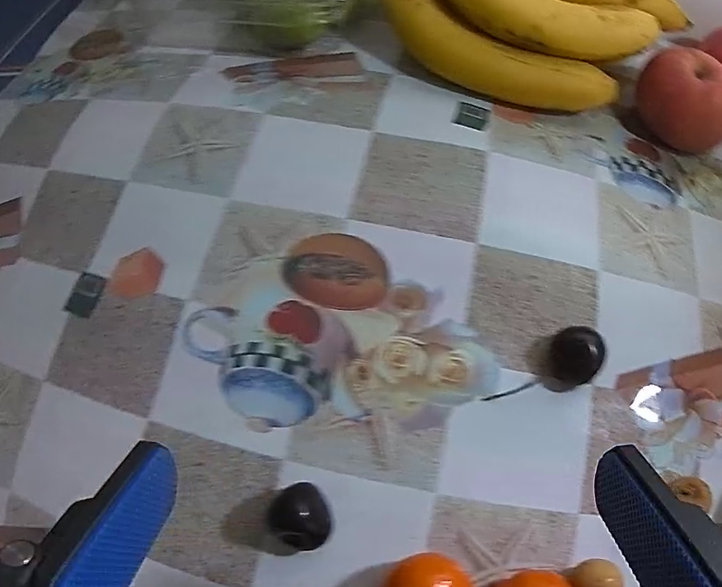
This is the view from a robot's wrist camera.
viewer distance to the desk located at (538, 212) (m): 0.260
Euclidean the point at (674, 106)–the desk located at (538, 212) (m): 0.124
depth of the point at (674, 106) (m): 0.257
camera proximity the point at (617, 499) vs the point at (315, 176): point at (617, 499)
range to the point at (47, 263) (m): 0.251
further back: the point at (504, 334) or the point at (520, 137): point at (520, 137)
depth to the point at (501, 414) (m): 0.217
